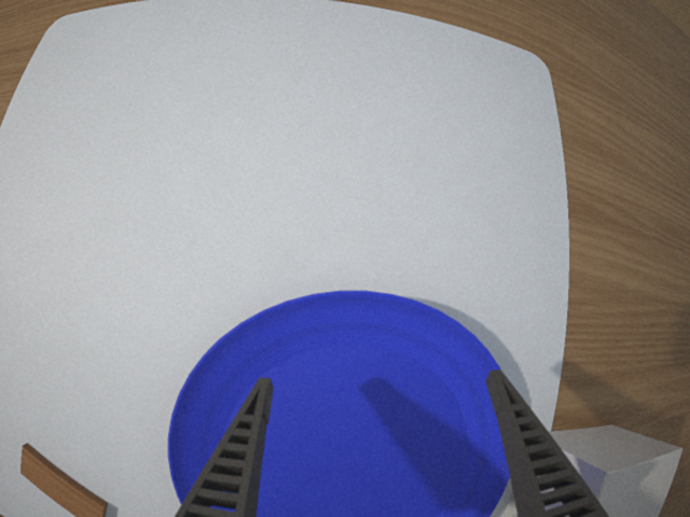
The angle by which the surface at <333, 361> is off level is 0 deg.
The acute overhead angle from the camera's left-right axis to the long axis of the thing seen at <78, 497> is 23 deg.
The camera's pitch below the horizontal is 81 deg.
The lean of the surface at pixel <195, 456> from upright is 69 deg.
